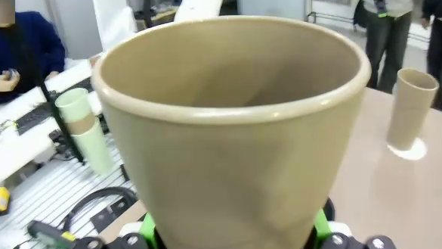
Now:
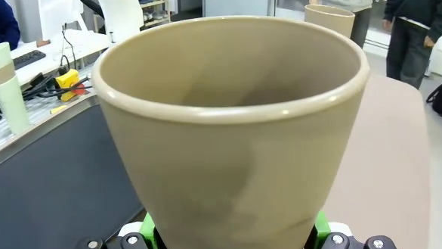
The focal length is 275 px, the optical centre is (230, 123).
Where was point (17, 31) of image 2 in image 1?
[61, 49]
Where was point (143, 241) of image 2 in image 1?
on the gripper
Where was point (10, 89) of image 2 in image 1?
[93, 136]
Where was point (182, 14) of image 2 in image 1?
hidden
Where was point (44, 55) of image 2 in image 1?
hidden
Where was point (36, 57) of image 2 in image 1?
hidden
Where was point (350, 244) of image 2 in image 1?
on the gripper
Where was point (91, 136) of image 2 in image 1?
hidden
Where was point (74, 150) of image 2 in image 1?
hidden
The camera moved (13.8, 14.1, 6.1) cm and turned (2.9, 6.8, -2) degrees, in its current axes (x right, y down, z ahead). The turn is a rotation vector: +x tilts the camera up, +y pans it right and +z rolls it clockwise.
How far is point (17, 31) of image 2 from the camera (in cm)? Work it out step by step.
Same point in image 1: (61, 49)
Lens distortion: too large to triangulate
Estimated depth ≈ 127.8 cm
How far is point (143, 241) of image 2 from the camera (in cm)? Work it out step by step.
Same point in image 1: it moves with the camera, so can't triangulate
Estimated depth ≈ 9.7 cm
